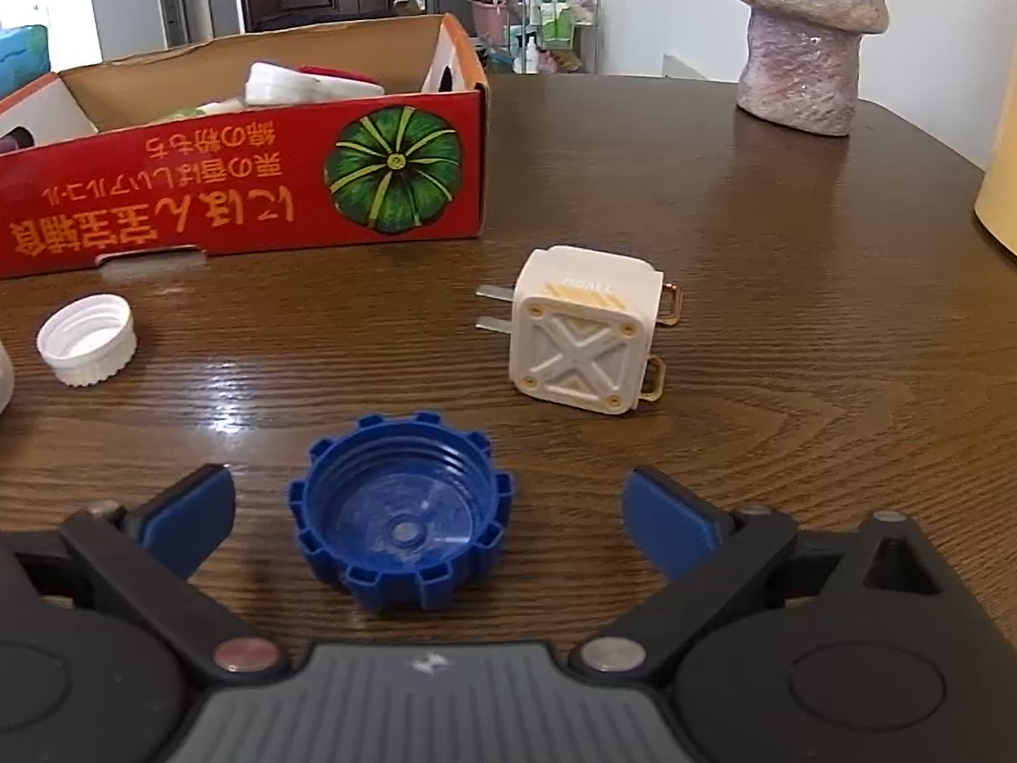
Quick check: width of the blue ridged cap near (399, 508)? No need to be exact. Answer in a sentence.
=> The blue ridged cap near (399, 508) has a width of 5 cm.
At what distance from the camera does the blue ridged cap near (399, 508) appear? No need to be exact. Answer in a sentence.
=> From where the picture was taken, the blue ridged cap near (399, 508) is about 16 cm away.
